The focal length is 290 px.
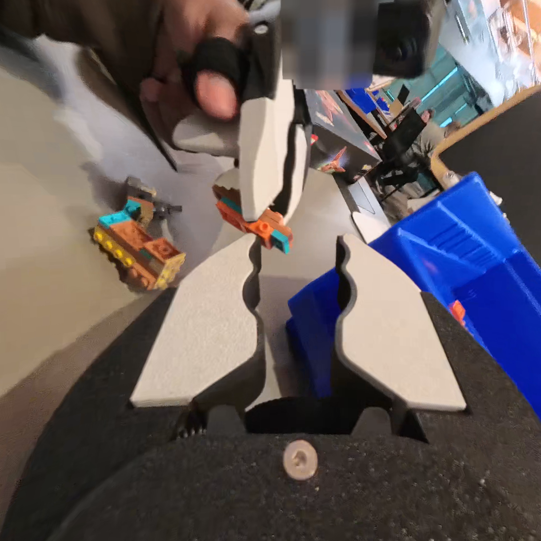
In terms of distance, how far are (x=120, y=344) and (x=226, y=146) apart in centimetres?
10.2

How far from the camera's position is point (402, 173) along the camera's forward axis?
4.089 meters

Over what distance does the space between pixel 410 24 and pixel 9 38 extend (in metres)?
0.285

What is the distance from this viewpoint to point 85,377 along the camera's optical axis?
2.84 inches

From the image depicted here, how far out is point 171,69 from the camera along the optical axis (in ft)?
0.622

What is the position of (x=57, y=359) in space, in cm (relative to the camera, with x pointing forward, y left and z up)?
(15.1, 9.8, -4.1)

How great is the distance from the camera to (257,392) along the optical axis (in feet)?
0.268

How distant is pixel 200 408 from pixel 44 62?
1.004ft

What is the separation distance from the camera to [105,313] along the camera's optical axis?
17.4cm

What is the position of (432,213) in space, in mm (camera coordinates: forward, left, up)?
(169, -101, 35)

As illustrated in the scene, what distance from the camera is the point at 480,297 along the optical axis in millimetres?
361

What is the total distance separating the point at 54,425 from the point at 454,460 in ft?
0.246

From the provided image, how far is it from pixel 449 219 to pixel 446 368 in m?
0.151

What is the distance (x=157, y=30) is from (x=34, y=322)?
17.8cm

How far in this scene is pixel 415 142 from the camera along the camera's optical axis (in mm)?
3458

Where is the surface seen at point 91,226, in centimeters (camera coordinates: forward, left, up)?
(19.5, 11.0, 2.9)

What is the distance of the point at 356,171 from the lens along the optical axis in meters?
0.580

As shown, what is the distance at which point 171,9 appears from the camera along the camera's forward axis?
0.169 meters
